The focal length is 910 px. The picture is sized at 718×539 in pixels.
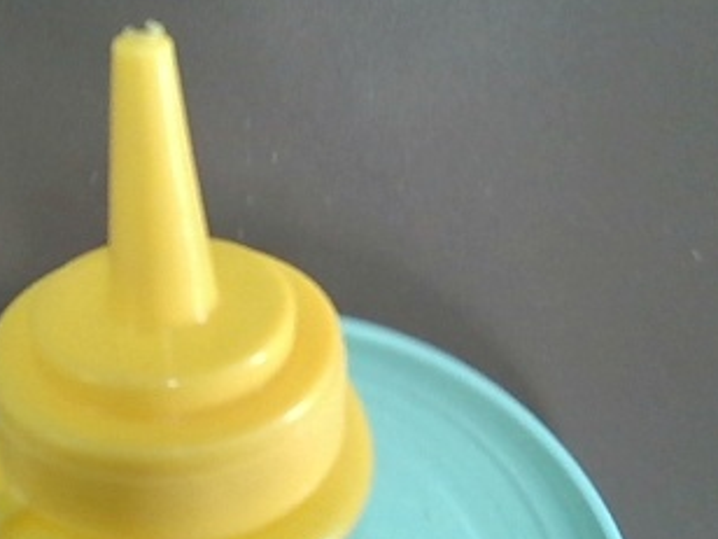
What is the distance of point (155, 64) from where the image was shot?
3.56 inches

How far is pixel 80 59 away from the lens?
223 millimetres

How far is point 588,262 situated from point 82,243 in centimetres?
13.2

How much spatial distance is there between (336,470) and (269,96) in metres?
0.145

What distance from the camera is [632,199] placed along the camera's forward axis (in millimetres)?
243

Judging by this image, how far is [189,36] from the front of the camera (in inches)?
8.88

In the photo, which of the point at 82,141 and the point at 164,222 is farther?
the point at 82,141

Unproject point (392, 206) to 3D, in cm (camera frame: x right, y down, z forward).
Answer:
(0.8, -1.6, 23.6)

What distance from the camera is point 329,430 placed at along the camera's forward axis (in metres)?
0.098

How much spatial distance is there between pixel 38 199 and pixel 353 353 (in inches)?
3.51

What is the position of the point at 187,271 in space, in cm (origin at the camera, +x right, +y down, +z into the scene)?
(-1.8, 0.0, 9.5)

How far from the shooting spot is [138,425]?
0.289 feet

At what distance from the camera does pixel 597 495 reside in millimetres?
229

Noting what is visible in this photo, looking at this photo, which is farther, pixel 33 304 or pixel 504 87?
pixel 504 87

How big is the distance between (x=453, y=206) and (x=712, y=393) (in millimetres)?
87

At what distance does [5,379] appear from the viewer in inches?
3.64

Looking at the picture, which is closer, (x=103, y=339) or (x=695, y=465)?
(x=103, y=339)

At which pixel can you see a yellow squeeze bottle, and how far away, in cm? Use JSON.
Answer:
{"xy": [173, 430], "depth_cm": 8.8}
